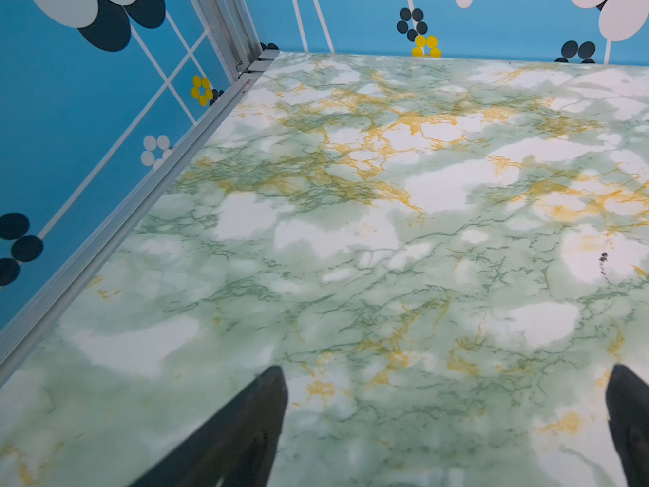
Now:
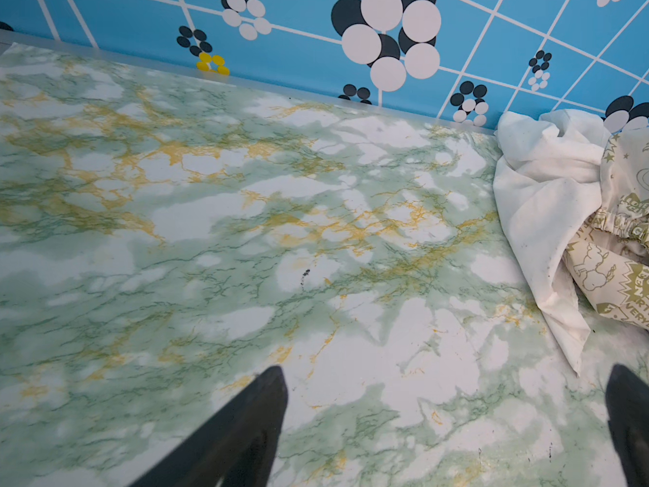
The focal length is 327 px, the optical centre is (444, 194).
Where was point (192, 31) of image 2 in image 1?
[411, 12]
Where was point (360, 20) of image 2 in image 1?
out of view
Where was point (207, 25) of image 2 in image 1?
[425, 1]
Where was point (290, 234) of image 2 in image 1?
[562, 205]
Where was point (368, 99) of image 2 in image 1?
[591, 57]
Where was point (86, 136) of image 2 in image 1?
[337, 114]
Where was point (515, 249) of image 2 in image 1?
out of view
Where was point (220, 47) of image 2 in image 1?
[435, 24]
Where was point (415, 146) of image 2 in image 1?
out of view
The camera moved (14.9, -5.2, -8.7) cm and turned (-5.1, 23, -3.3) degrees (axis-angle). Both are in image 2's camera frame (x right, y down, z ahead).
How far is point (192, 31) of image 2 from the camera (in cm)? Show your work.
Same point in image 1: (411, 12)
Lens distortion: small, but non-square pixels can throw off triangulation
Depth ~ 42.1 cm
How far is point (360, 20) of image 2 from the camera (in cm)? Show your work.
Same point in image 1: out of view, so can't triangulate
Depth ~ 44.8 cm
